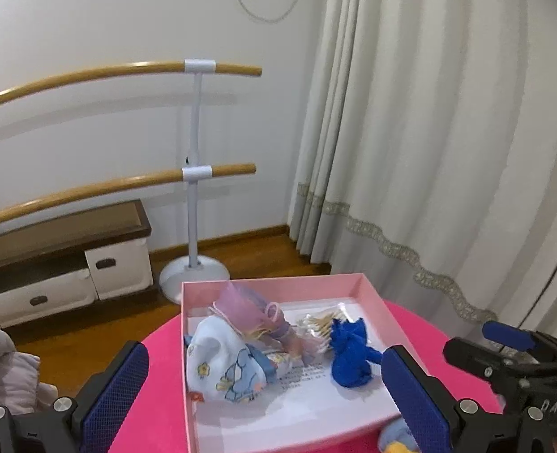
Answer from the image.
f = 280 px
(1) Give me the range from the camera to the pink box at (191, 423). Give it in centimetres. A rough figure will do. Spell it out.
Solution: twenty-six centimetres
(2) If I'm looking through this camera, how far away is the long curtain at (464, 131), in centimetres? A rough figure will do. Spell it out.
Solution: ninety-one centimetres
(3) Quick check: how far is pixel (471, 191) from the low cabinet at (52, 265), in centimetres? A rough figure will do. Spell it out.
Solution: one hundred eighty-three centimetres
